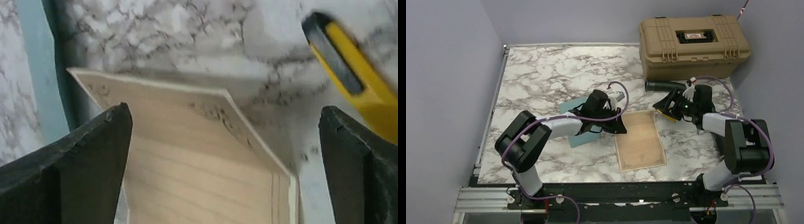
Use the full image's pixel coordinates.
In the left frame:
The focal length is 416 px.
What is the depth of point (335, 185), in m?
0.128
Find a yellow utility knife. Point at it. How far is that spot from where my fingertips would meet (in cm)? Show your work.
Where the fingertips would meet: pixel (223, 116), depth ≈ 14.9 cm
Yellow utility knife: pixel (363, 80), depth ≈ 15.3 cm
Forward = object depth - fingertip depth = 15.3 - 14.9 = 0.4 cm
Right of the fingertips ≈ 5.2 cm
Down from the fingertips ≈ -1.3 cm
Distance = √(forward² + right² + down²) = √(0.4² + 5.2² + (-1.3)²) = 5.4 cm
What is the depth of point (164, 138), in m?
0.274
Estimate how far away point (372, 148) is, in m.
0.100
